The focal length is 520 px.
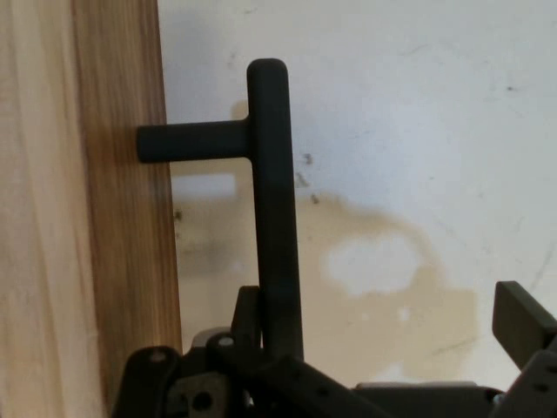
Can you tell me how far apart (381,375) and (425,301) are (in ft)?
0.139

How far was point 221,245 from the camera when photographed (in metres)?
0.259

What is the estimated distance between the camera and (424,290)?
25.8 cm

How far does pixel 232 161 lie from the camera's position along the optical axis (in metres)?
0.256

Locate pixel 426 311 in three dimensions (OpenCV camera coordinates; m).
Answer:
(0.072, 0.050, 0.258)

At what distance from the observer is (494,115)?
252mm

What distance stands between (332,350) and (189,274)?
8.0cm

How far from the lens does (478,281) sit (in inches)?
10.10

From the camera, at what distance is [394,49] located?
0.252 meters

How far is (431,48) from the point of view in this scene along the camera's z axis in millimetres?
251

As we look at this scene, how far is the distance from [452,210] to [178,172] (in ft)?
0.439

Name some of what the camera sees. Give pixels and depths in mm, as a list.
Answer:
- handle bar (271, 201): 191 mm

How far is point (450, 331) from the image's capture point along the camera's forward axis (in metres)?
0.258

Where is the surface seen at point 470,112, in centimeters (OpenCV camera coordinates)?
(9.1, -4.6, 25.2)
